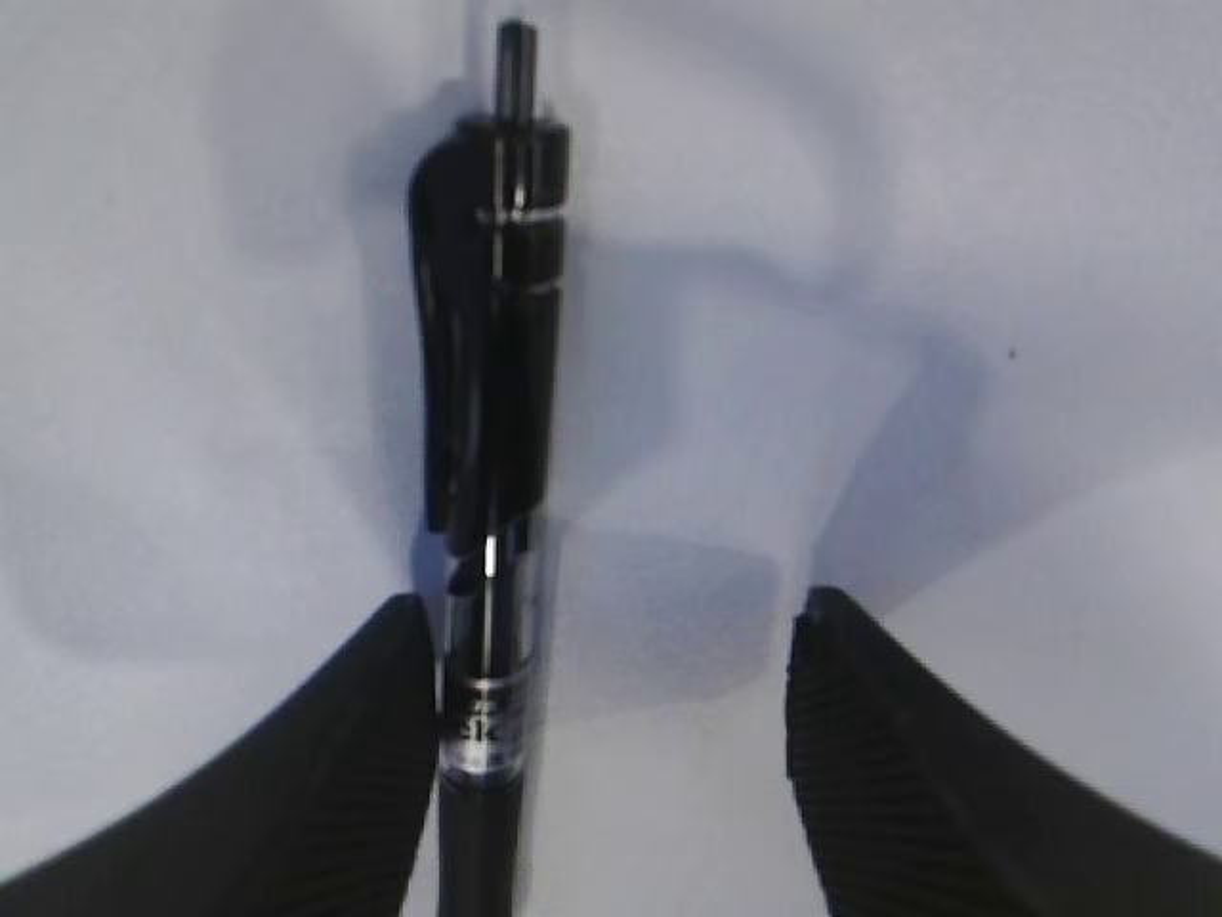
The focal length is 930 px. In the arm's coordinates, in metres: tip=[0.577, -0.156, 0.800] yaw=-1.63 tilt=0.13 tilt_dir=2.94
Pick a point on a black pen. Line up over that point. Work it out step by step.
Black pen: pixel (485, 199)
Spot straight below the gripper: (605, 607)
Error right in the image ≈ -0.012 m
Error up in the image ≈ 0.056 m
Image right, in the arm's axes = (cos(yaw), sin(yaw)) = (cos(-1.63), sin(-1.63)) = (-0.059, -0.998)
Image up, in the arm's axes = (-sin(yaw), cos(yaw)) = (0.998, -0.059)
Move = error right × image right + error up × image up = -0.012 × (-0.059, -0.998) + 0.056 × (0.998, -0.059) = (0.057, 0.009) m
New position = tip + move = (0.577, -0.156) + (0.057, 0.009) = (0.634, -0.147) m
Distance to move = √(0.057² + 0.009²) = 0.058 m
Lined up to begin with (within 0.02 m)? 0.058 ≥ 0.02, so no
